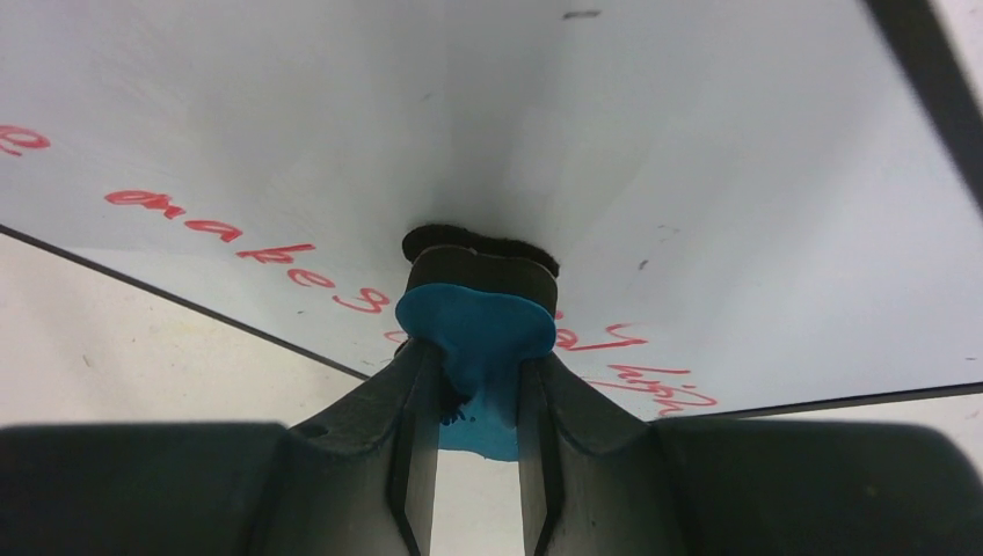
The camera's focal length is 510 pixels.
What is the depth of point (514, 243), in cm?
12.5
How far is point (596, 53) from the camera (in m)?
0.083
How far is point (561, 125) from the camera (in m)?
0.096
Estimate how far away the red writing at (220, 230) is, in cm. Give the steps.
Physical size ≈ 1.3 cm
Edge pixels: (193, 220), (237, 237)
Apparent size = √((237 - 193)² + (237 - 220)²) = 47 px
Distance = focal length · physical size / apparent size = 510 · 1.3 / 47 = 14.1 cm
